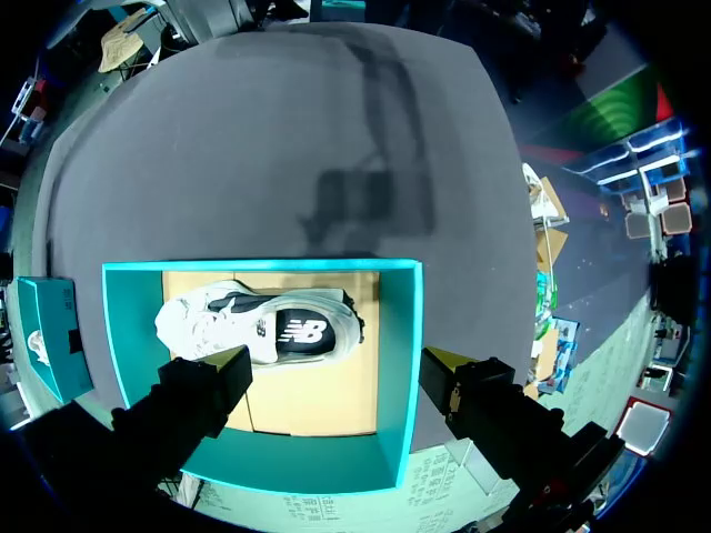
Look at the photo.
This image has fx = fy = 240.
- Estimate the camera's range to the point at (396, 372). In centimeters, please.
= 24.8
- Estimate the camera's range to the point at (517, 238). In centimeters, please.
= 36.5
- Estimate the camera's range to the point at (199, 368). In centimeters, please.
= 6.5
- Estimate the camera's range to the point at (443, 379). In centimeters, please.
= 8.3
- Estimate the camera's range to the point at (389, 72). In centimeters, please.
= 35.0
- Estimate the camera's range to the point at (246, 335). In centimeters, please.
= 22.8
